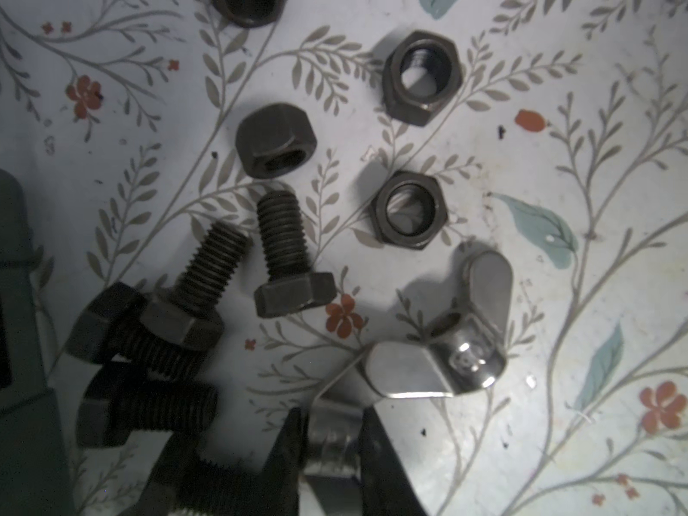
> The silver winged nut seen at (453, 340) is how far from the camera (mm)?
about 87 millimeters
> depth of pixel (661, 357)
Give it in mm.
about 98 millimeters
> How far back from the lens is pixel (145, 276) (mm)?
about 97 millimeters
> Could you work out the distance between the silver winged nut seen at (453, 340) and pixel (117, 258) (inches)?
about 4.5 inches
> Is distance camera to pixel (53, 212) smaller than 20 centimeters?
yes
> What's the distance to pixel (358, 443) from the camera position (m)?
about 0.087 meters
